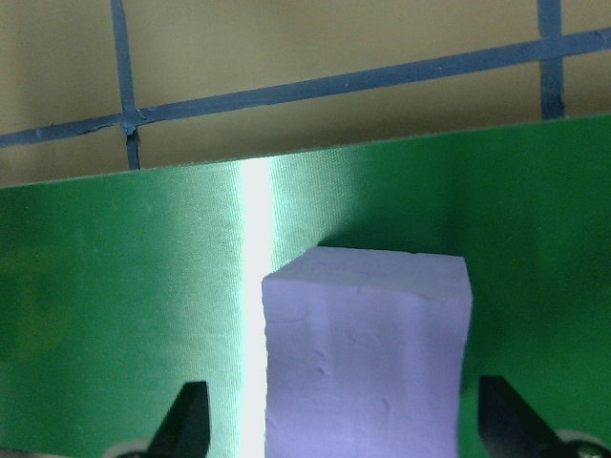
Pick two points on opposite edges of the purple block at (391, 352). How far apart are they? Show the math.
Real size ≈ 5.7 cm
Endpoints: (268, 352), (464, 352)
Size in pixels = 464 − 268 = 196 px
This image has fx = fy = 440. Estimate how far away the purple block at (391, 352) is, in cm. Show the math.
Distance from the camera = focal length × real size / size in pixels = 440 × 5.7 / 196 = 12.8 cm
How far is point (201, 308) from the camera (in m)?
0.20
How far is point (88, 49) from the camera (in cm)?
28.4
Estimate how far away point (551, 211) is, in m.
0.15
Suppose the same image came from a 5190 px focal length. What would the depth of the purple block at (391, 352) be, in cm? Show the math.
Distance from the camera = focal length × real size / size in pixels = 5190 × 5.7 / 196 = 150.9 cm
